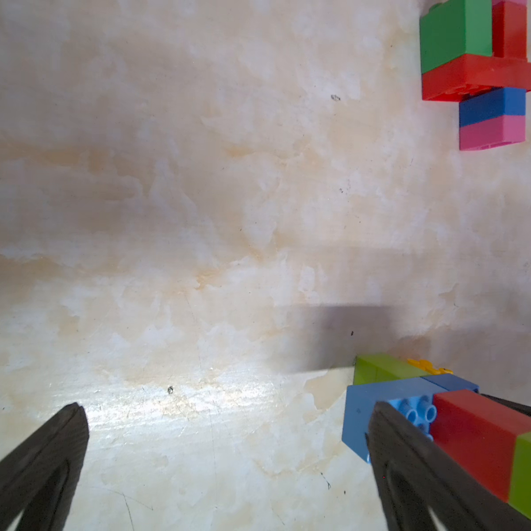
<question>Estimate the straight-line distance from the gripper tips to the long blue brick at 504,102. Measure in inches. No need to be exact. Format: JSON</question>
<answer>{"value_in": 12}</answer>
